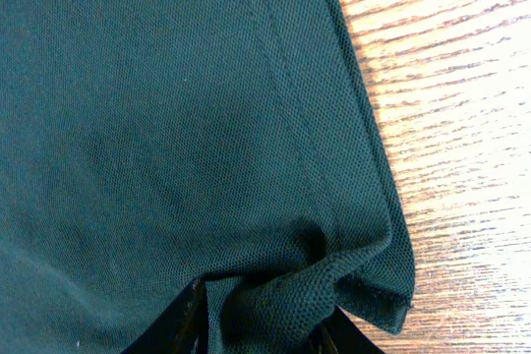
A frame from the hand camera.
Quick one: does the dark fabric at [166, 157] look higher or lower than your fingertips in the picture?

higher

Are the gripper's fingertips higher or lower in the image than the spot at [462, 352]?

higher

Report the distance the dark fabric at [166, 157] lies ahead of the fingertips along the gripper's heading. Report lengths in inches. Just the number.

1.1

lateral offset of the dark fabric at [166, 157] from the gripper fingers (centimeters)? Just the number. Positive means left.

3.1

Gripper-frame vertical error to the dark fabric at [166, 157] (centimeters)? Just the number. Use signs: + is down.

-3.2

